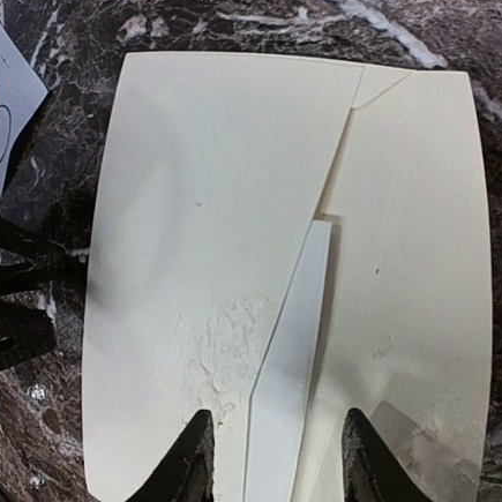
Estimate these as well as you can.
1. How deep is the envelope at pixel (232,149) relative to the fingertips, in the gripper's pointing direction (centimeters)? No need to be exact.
6 centimetres
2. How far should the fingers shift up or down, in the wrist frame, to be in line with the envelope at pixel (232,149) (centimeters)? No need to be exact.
6 centimetres up
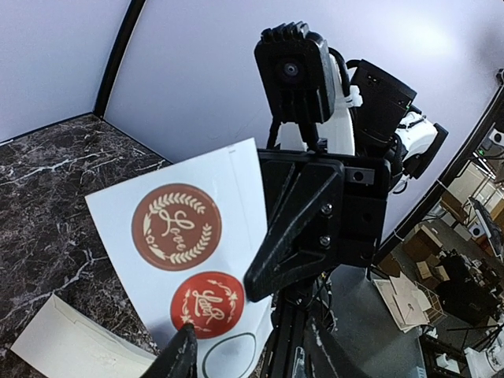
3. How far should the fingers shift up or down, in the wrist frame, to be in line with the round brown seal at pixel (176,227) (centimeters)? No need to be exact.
4 centimetres up
